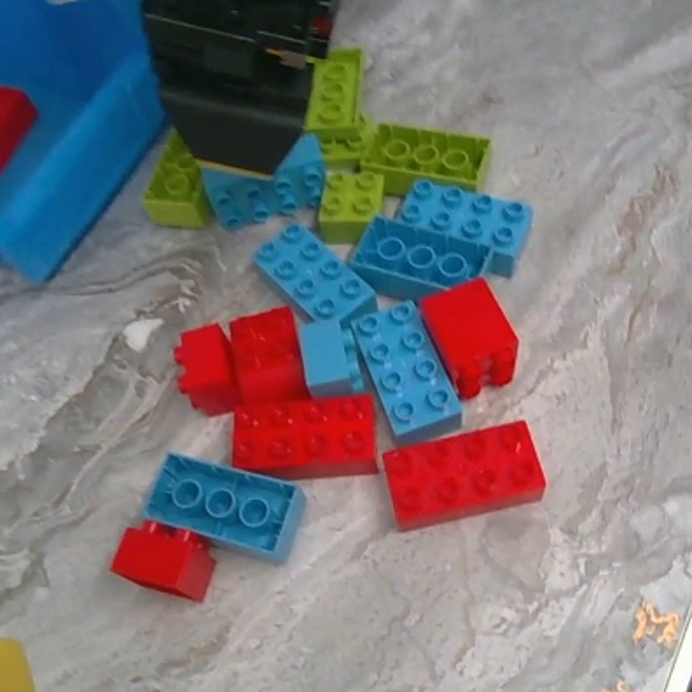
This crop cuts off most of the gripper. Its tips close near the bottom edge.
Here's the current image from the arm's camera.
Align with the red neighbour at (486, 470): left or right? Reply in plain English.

It's right for the red neighbour at (486, 470).

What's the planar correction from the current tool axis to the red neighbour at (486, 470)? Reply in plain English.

It's 0.05 m right and 0.07 m down in the gripper's frame.

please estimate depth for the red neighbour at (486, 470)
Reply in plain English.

Estimated at 0.28 m.

